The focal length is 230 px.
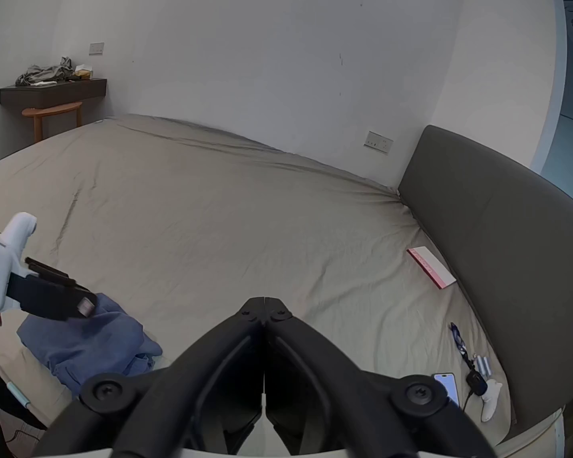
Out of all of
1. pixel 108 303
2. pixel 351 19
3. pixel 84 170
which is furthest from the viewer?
pixel 351 19

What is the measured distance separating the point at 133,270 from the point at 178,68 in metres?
1.35

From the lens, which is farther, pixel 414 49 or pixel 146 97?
pixel 146 97

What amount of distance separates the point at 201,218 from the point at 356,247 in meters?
0.49

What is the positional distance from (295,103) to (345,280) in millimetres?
1073

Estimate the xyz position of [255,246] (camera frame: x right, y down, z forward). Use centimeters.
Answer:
(-7.9, 4.8, 58.9)

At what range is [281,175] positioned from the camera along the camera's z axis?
1.03m

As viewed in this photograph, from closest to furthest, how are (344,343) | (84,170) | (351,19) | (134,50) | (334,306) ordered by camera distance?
(344,343)
(334,306)
(84,170)
(351,19)
(134,50)

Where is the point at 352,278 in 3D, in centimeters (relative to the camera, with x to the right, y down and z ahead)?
(18.1, 13.7, 60.1)

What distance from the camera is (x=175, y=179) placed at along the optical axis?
719 millimetres

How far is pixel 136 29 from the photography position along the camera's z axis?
0.89 metres

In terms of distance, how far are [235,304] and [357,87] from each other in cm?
129.9

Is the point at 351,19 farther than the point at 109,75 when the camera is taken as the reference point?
No

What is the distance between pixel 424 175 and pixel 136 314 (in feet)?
4.53

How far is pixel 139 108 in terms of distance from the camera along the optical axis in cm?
122.0

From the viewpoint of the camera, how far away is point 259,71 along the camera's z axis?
1100 mm

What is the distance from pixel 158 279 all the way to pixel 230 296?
154 mm

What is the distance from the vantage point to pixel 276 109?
4.022ft

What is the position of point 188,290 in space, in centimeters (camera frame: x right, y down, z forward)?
(-19.3, 12.7, 42.0)

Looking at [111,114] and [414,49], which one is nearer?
[414,49]

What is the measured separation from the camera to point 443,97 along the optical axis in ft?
3.40

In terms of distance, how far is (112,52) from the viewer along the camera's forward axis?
0.95 m

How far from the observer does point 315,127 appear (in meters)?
1.28
